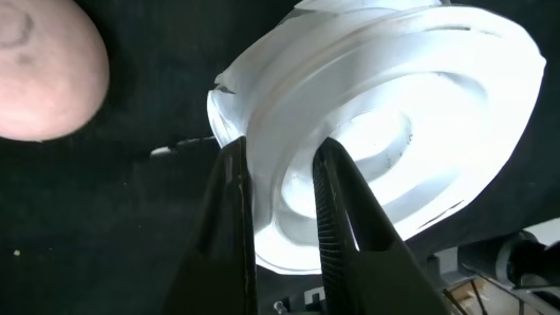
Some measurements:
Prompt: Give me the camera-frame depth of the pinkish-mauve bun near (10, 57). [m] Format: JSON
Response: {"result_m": 0.113}

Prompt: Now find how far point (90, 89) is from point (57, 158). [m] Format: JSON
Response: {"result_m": 0.078}

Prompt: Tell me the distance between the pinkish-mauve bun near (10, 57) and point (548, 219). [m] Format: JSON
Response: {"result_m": 0.644}

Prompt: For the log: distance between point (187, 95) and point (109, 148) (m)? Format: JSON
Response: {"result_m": 0.057}

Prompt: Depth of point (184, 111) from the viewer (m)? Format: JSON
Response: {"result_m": 0.206}

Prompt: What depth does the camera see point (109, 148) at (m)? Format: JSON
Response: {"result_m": 0.198}

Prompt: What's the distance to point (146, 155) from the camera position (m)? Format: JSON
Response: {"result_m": 0.211}

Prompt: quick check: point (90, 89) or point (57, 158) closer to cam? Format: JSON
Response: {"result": "point (90, 89)"}

